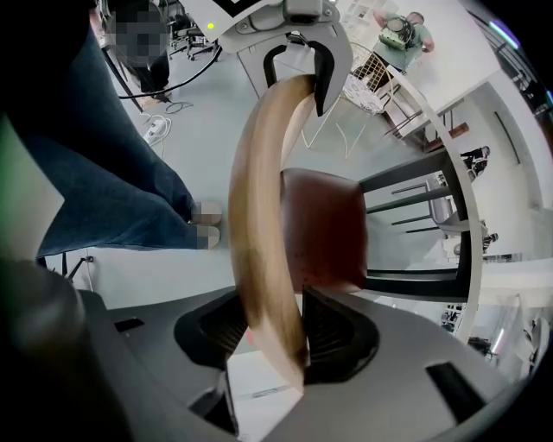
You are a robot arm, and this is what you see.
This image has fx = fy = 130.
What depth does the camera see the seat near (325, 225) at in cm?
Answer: 33.1
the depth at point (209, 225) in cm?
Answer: 73.4
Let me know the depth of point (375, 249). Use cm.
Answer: 94.0
